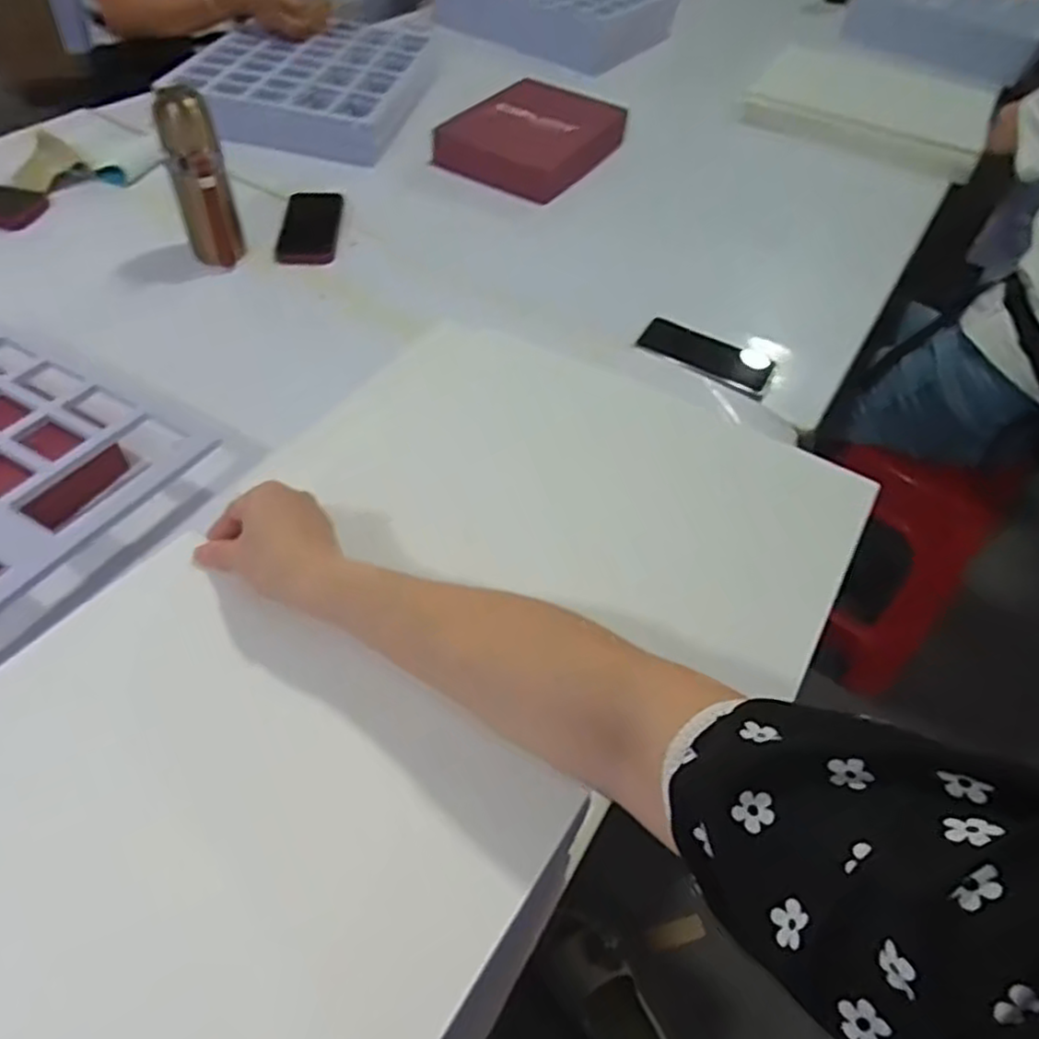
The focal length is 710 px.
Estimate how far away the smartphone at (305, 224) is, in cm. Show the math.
Edges: (309, 192), (309, 265)
Physical span parallel to the image plane ≈ 9.9 cm
Span in pixels = 265 − 192 = 73 px
Depth = focal length × physical span / span in pixels = 710 × 9.9 / 73 = 96.3 cm
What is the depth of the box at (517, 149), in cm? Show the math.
Edges: (432, 161), (626, 110)
Physical span parallel to the image plane ≈ 32.8 cm
Span in pixels = √((626 − 432)² + (161 − 110)²) = 201 px
Depth = focal length × physical span / span in pixels = 710 × 32.8 / 201 = 115.9 cm
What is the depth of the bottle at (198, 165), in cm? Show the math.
Edges: (173, 84), (224, 269)
Physical span parallel to the image plane ≈ 22.9 cm
Span in pixels = √((224 − 173)² + (269 − 84)²) = 192 px
Depth = focal length × physical span / span in pixels = 710 × 22.9 / 192 = 84.7 cm
